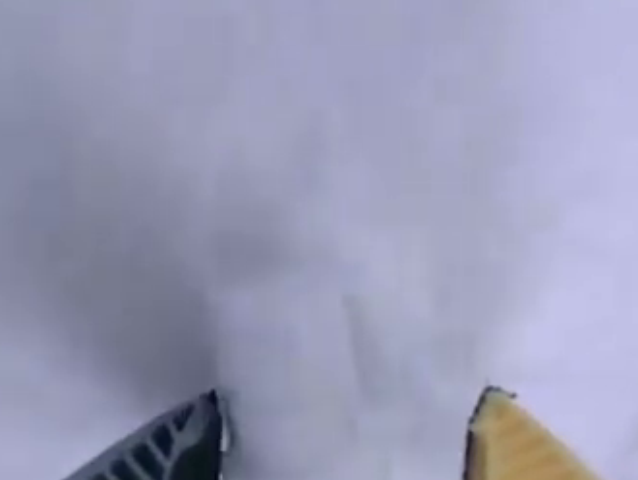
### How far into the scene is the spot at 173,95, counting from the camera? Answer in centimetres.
About 11.7 centimetres.

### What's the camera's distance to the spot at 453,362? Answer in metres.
It's 0.138 metres away.

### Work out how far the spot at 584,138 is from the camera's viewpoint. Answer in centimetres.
Approximately 13.3 centimetres.

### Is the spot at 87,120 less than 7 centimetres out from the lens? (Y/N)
N

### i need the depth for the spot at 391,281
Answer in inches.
It's 5.2 inches away.

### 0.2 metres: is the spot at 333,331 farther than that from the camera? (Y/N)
N

